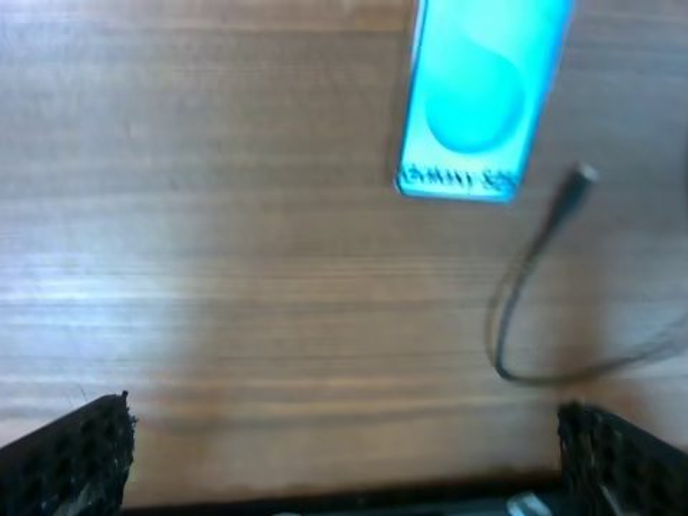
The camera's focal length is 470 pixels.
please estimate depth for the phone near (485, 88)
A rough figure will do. 22 centimetres from the camera.
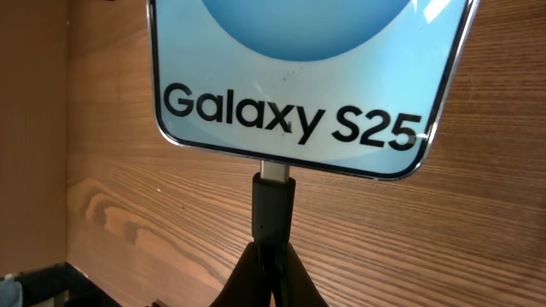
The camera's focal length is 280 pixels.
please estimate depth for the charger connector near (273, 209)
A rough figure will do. 8 centimetres from the camera.
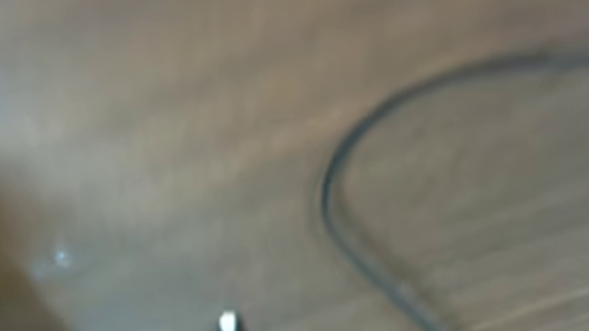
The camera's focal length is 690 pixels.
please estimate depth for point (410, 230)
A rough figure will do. 35 centimetres from the camera.
